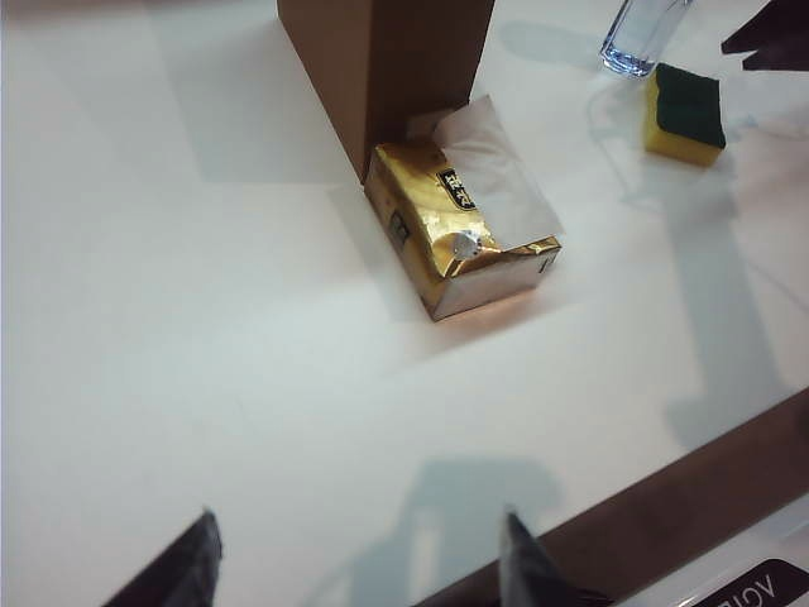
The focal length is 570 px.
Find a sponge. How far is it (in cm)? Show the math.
Location: (684, 114)
Edge pixels: (647, 104), (720, 125)
Size in pixels = sqrt((720 - 647)^2 + (125 - 104)^2) = 76 px
Physical size ≈ 7.3 cm
Distance = focal length * physical size / size in pixels = 570 * 7.3 / 76 = 54.8 cm
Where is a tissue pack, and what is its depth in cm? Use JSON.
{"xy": [459, 268], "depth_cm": 39.8}
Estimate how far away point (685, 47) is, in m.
0.679
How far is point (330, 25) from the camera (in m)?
0.443
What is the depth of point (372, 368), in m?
0.412
